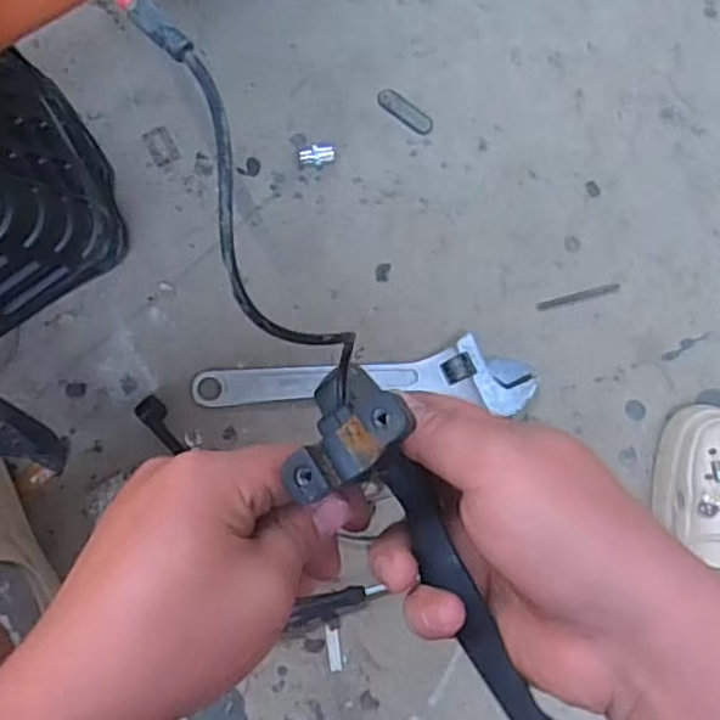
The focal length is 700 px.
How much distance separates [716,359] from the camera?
2.504 ft

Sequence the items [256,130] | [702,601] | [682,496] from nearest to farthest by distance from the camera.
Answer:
[702,601]
[682,496]
[256,130]

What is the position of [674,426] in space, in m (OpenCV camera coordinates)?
(0.333, 0.070, 0.743)

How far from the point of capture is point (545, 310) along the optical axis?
0.769 meters

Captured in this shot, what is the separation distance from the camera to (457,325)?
0.770 m

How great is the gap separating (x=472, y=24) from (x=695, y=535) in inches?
23.71

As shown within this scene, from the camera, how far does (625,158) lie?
0.798 m

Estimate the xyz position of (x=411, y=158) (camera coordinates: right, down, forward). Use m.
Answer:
(0.058, -0.225, 0.786)

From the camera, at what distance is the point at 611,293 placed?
2.530 ft

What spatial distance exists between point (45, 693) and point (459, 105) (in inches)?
28.83

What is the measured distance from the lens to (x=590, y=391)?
0.760 m

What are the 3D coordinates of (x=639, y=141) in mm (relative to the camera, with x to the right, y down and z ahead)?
(319, -249, 802)

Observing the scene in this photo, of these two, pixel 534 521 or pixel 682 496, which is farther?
pixel 682 496

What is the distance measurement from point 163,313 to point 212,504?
21.53 inches

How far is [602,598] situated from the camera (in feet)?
0.696

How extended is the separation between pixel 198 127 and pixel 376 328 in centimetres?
30.7

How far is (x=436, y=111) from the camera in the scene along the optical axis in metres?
0.795

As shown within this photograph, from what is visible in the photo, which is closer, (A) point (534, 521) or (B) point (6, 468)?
(A) point (534, 521)

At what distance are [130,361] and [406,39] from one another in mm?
477

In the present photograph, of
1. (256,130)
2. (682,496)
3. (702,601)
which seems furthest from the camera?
(256,130)

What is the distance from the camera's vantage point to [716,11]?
2.709 ft

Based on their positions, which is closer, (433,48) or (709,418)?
(709,418)

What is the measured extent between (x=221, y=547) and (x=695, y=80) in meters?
0.821
